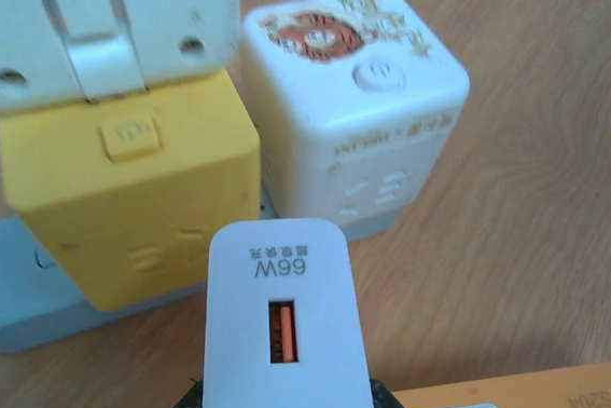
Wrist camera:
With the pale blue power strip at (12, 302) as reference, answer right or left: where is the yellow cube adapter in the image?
right
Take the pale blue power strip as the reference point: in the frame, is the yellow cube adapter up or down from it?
up
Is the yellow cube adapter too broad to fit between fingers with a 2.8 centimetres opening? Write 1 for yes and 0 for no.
1
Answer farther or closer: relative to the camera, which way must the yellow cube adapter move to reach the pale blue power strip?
farther
